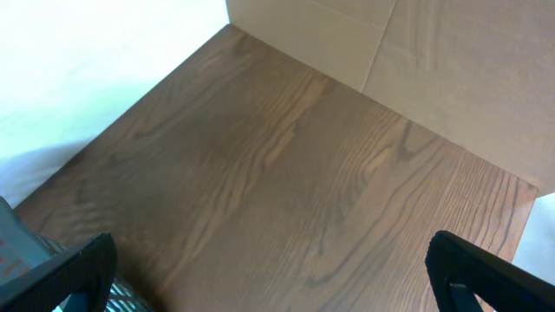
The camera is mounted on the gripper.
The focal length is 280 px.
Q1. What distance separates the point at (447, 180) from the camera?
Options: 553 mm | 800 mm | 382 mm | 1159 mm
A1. 553 mm

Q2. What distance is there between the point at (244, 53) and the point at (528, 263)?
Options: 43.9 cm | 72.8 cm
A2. 72.8 cm

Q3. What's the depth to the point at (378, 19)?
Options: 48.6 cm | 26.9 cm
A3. 48.6 cm

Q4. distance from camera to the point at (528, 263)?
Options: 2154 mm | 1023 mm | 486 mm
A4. 486 mm

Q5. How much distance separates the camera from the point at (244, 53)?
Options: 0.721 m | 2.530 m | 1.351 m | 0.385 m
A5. 0.721 m

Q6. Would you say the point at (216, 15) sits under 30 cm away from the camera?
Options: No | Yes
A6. No

